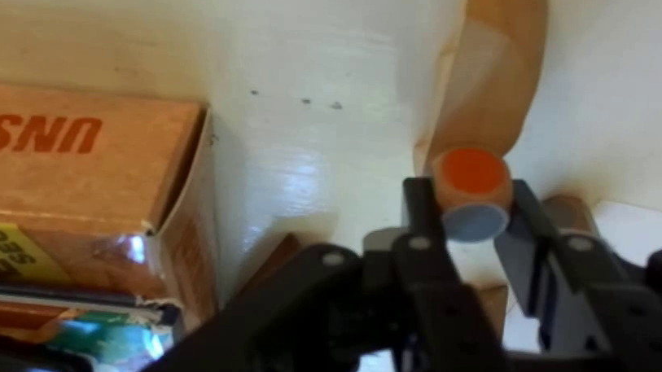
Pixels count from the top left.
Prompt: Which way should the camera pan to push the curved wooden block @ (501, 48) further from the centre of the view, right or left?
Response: left

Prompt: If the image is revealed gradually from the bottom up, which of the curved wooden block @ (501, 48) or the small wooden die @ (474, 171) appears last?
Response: the curved wooden block

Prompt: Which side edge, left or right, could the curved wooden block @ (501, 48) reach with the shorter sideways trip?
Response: right

